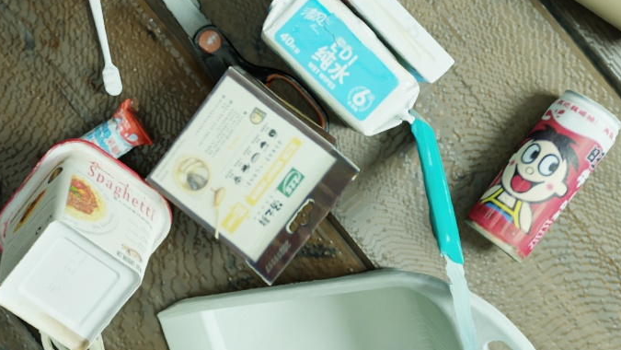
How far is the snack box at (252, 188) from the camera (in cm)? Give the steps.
Opposite edges: (186, 124), (318, 226)
True span ≈ 12.8 cm
Apparent span = √((318 - 186)² + (226 - 124)²) = 167 px
Focal length ≈ 840 px
Depth = focal length × true span / apparent span = 840 × 12.8 / 167 = 64.4 cm
